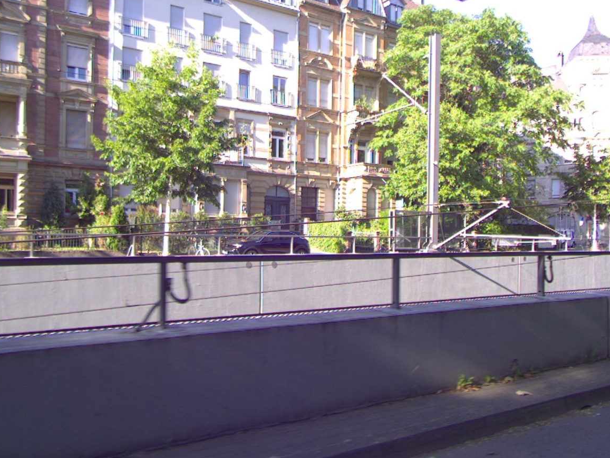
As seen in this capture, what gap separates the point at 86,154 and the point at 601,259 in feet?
82.1

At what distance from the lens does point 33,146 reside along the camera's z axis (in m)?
26.1

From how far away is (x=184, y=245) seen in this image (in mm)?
25757

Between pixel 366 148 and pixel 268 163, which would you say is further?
pixel 366 148

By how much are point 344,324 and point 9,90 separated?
20.2 metres

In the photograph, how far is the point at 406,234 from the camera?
51.4ft

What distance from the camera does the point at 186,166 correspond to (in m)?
19.1

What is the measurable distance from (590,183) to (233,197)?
25376mm

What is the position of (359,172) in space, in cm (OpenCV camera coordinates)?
(365, -366, 3545)

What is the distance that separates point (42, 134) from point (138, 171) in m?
10.3

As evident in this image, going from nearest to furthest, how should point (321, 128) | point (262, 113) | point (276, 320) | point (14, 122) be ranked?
point (276, 320)
point (14, 122)
point (262, 113)
point (321, 128)

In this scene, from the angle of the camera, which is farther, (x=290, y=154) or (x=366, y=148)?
(x=366, y=148)

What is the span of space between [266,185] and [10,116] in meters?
15.5

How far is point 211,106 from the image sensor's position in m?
19.1

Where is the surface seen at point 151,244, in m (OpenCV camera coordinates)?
(-7.98, 0.76, 26.37)

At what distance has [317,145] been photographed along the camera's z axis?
36735 mm

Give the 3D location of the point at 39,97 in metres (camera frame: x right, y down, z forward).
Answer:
(-13.84, -6.54, 26.17)

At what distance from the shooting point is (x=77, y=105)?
90.0 feet

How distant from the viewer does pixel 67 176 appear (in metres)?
27.4

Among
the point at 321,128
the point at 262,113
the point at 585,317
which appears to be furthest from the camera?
the point at 321,128

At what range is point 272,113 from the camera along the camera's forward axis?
3423 cm

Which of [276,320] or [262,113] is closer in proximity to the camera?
[276,320]

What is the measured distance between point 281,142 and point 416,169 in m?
10.7
